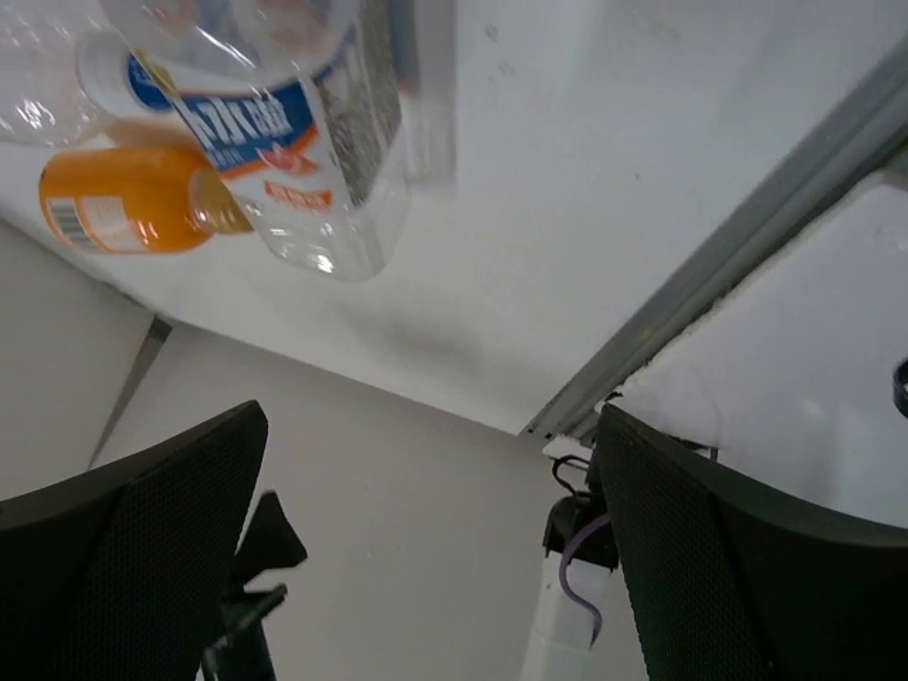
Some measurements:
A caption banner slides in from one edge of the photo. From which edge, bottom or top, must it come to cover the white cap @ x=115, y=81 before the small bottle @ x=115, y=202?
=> top
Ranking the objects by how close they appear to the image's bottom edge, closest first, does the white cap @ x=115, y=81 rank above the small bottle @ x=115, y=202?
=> no
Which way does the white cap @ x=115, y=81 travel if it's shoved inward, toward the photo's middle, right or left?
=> right
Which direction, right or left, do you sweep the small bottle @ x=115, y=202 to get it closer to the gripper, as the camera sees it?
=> right
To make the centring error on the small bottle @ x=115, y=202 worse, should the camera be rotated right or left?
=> right
